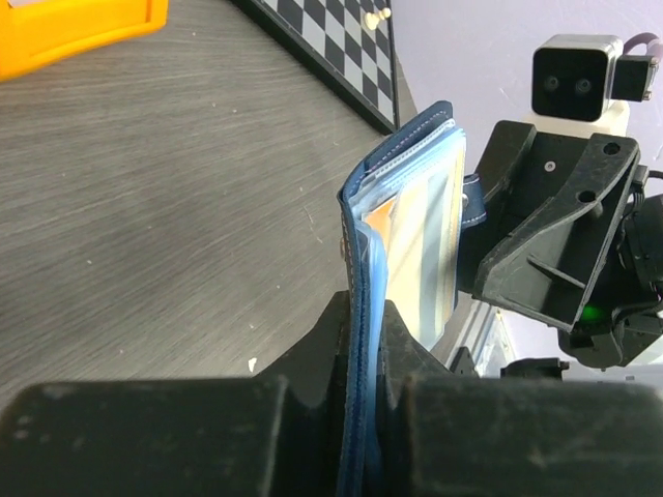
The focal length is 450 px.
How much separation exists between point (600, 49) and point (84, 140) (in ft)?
0.96

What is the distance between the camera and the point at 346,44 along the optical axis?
0.52 meters

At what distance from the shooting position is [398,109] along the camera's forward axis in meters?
0.60

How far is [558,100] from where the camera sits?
253 millimetres

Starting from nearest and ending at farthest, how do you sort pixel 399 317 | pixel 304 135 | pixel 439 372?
pixel 439 372 < pixel 399 317 < pixel 304 135

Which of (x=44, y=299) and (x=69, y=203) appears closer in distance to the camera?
(x=44, y=299)

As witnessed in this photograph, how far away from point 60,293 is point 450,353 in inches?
19.45

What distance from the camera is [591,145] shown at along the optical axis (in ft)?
0.71

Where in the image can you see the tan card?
(384, 220)

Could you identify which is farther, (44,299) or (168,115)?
(168,115)

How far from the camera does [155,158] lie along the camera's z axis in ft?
1.01

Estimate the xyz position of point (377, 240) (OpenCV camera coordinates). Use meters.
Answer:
(0.012, -0.002, 0.115)

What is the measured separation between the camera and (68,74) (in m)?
0.27

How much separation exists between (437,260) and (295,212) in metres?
0.25

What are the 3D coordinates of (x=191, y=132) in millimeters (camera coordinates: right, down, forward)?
(-101, -85, 335)

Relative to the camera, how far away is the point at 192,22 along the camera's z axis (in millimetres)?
361

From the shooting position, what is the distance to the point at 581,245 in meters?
0.21

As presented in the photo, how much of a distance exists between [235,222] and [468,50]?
0.51m
